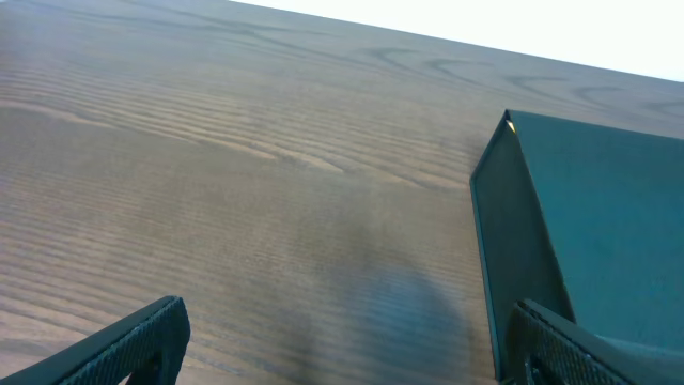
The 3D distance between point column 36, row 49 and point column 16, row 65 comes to 4 centimetres.
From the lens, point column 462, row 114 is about 41 centimetres away.
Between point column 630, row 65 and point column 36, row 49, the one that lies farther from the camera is point column 630, row 65.
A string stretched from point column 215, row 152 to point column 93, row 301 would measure 15 centimetres.
